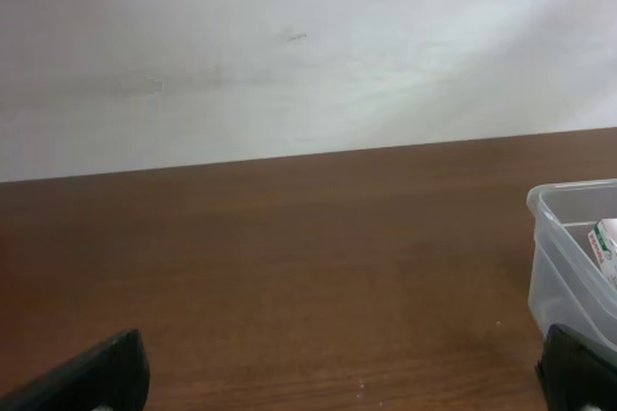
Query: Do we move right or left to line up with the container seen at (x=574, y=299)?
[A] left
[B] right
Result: B
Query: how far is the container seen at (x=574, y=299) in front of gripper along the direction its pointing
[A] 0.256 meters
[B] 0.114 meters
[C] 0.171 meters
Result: B
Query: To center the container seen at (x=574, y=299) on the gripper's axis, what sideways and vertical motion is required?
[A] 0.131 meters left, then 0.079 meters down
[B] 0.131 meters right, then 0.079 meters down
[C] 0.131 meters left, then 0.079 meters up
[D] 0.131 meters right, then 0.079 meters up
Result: B
